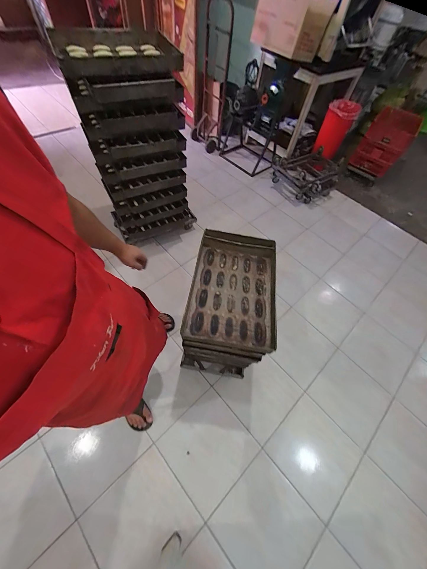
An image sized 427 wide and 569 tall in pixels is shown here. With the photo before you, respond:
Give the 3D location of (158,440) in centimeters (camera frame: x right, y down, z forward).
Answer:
(-27.5, 78.6, 109.1)

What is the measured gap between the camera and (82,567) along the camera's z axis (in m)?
0.867

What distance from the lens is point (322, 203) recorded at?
1993mm

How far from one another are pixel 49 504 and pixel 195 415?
71.7 cm

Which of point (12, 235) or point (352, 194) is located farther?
point (352, 194)

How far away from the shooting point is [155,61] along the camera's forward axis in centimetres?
104.6

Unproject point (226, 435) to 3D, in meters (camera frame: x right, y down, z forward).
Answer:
(0.068, 0.778, 1.115)

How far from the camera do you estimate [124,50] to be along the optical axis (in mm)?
1009

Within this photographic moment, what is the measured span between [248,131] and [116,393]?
2667 mm

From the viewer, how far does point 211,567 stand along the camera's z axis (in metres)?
0.869

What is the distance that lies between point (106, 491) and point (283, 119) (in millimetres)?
3145

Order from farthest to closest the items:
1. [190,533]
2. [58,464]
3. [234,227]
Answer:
[234,227], [58,464], [190,533]

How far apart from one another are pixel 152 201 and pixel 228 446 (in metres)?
1.462

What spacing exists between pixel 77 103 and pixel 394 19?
2.055 meters

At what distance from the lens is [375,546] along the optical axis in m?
0.954

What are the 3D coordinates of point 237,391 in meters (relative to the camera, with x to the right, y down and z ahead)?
(0.137, 0.620, 1.260)

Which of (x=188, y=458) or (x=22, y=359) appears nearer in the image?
(x=22, y=359)

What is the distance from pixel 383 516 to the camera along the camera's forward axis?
100.3 centimetres

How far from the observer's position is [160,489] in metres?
0.998

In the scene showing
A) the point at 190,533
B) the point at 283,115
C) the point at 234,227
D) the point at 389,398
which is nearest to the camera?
the point at 190,533

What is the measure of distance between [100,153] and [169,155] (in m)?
0.373

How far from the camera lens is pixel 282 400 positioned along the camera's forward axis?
1.238 metres
